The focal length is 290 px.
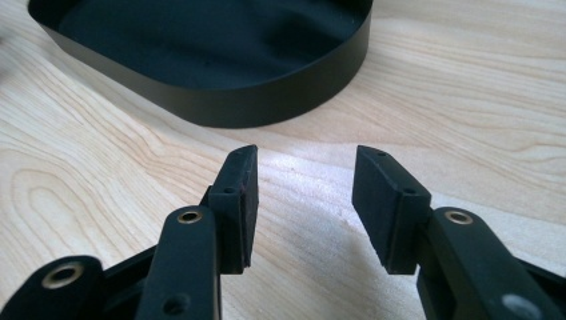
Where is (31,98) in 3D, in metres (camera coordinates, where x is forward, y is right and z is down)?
(0.211, -0.184, -0.045)

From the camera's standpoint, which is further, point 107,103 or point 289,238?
point 107,103

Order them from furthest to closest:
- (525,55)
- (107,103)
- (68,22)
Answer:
(68,22) > (107,103) > (525,55)

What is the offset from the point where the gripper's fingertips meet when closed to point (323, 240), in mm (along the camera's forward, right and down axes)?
(9, 8, 27)

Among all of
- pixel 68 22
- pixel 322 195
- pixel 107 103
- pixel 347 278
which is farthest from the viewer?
pixel 68 22

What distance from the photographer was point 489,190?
0.122 meters

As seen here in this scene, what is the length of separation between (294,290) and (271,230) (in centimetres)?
2.6

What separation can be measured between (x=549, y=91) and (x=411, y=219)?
13.5 centimetres

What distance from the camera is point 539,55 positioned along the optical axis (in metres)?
0.160

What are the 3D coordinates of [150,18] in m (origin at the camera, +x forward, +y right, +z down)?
(0.247, -0.113, -0.122)

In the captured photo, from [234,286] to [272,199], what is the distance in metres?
0.040

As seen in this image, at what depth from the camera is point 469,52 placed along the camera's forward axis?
0.170 m

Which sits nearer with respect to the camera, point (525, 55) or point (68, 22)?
point (525, 55)

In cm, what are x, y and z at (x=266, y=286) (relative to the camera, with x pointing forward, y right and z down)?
(11.4, -0.6, 5.0)

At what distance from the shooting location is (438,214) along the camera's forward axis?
69 mm

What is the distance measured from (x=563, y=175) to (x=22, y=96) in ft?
1.080

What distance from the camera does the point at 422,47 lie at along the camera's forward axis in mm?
178

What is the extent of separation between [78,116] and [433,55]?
0.749 ft

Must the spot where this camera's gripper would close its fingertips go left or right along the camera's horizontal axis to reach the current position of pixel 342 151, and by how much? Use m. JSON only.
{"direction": "right", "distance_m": 0.021}

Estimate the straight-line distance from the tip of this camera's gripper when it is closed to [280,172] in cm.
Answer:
3.2

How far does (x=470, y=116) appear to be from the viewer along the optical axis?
5.68 inches

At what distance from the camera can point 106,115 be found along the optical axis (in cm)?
18.7

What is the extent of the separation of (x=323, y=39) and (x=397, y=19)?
5.3 cm

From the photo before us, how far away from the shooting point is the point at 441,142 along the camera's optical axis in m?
0.139

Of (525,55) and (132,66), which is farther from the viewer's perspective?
(132,66)

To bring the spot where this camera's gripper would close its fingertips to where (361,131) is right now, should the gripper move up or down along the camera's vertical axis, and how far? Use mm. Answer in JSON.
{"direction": "up", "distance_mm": 21}

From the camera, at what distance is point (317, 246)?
0.394ft
